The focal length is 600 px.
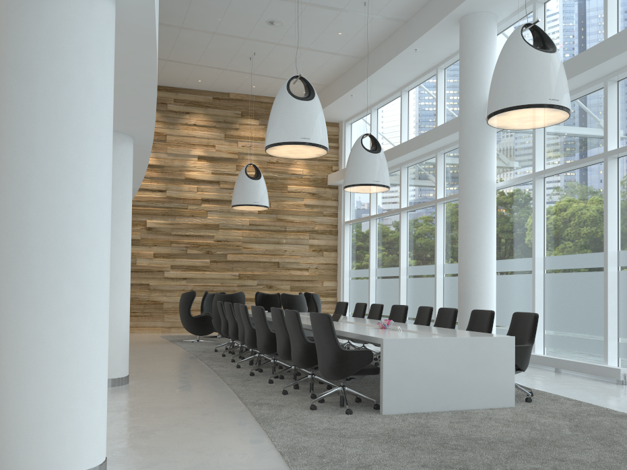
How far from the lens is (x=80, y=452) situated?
3.46 m

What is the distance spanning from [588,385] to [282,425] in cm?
463

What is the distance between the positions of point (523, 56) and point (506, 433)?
385 cm

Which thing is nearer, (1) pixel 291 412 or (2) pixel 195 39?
(1) pixel 291 412

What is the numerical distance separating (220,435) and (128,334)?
307 cm

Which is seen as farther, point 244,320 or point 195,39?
point 195,39

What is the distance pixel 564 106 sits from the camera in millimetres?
6261

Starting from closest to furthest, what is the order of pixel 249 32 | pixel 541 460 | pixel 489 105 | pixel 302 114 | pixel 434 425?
pixel 541 460 < pixel 434 425 < pixel 489 105 < pixel 302 114 < pixel 249 32

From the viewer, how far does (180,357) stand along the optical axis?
10.2 metres

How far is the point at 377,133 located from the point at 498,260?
624cm

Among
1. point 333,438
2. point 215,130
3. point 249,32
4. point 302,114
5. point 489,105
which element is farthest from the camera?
point 215,130

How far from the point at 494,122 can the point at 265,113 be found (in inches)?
444

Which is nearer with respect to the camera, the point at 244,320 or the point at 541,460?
the point at 541,460

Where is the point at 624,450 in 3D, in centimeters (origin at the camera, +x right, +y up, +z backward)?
(235, -162, -439)

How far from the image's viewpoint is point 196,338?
46.5 feet

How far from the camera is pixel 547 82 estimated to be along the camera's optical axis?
6.23 m

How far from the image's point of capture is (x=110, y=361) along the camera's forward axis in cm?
711

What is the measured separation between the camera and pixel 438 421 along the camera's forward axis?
17.5ft

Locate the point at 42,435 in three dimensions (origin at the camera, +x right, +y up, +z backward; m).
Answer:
(-1.55, -1.14, -3.35)

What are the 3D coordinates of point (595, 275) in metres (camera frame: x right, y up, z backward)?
(4.16, -0.60, -8.77)

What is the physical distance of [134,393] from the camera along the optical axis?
6.67 meters

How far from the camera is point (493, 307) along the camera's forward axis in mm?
10419

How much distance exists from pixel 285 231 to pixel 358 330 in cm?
1059
